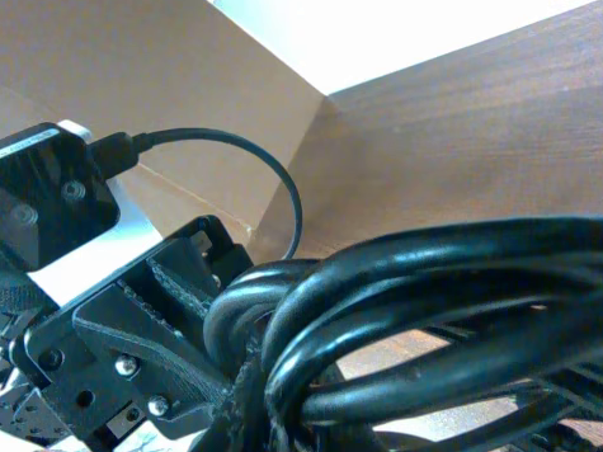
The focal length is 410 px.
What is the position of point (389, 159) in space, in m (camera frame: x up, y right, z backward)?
(0.119, 0.157, -0.737)

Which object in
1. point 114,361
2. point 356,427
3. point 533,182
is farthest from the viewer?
point 533,182

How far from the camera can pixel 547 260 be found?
0.200 feet

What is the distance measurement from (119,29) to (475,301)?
98.4 cm

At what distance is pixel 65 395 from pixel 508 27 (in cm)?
74.6

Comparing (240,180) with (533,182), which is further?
(240,180)

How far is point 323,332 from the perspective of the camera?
0.239ft

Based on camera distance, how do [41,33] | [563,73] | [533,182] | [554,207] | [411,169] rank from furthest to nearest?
[41,33]
[411,169]
[563,73]
[533,182]
[554,207]

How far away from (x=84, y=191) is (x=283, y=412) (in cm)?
13.0

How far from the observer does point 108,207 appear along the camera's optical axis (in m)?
0.17

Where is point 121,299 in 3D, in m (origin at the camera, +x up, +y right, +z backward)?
(-0.027, -0.066, -0.151)

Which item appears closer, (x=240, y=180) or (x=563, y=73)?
(x=563, y=73)

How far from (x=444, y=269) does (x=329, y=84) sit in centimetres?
104.6

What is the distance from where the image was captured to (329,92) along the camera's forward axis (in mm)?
1075

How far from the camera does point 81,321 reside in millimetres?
146

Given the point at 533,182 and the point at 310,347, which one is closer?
the point at 310,347

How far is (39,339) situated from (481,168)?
546 millimetres

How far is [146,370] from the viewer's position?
0.498 ft

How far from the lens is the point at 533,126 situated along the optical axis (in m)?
0.52

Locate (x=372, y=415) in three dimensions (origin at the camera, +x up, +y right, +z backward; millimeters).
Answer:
(-29, 11, -63)

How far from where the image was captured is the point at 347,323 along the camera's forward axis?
0.07 metres

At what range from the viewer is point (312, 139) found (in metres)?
1.04

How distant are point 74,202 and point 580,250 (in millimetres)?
164
